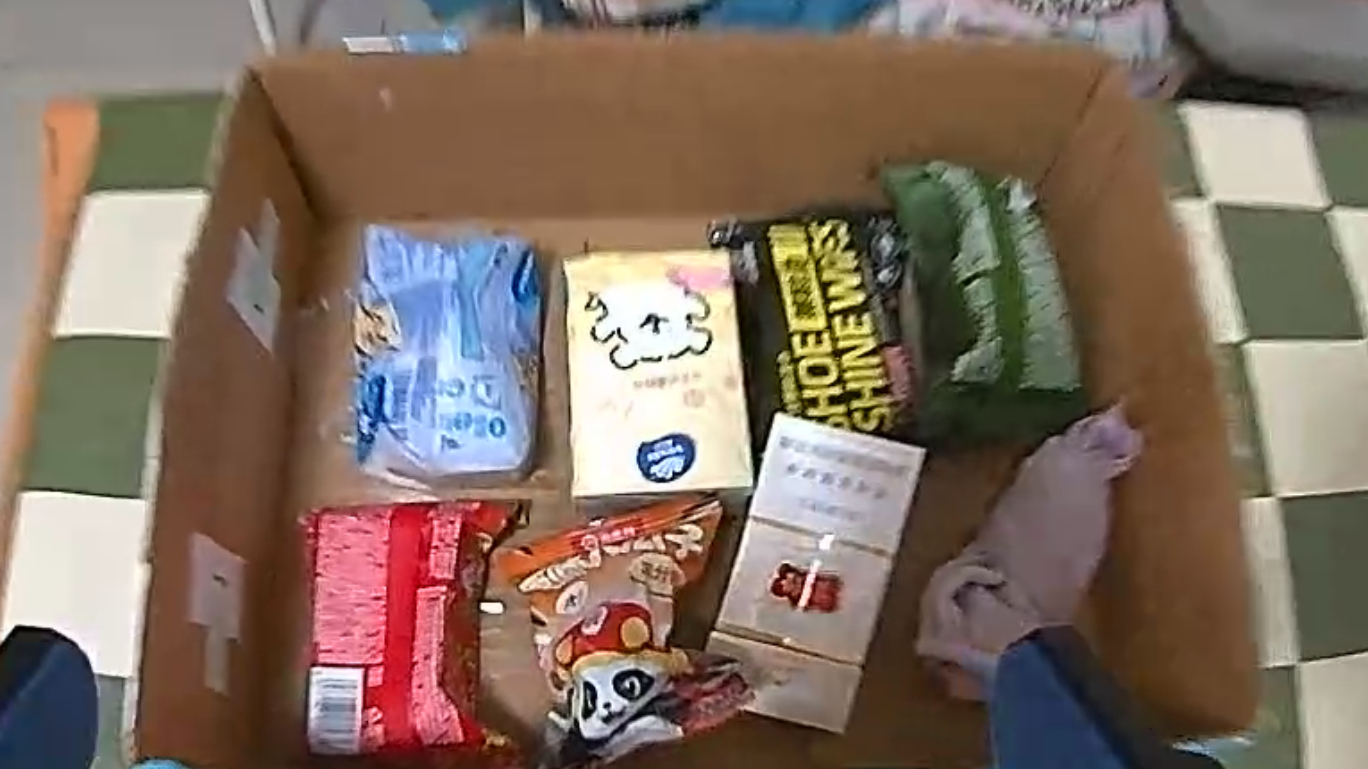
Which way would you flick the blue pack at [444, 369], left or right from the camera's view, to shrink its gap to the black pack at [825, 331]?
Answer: right
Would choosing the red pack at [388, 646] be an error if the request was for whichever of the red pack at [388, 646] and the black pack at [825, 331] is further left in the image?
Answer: no
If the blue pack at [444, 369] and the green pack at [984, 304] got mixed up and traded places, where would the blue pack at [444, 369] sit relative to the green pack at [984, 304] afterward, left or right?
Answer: right
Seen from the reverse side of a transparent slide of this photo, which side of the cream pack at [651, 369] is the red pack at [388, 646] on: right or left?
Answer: right
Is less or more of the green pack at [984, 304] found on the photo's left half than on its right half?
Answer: less
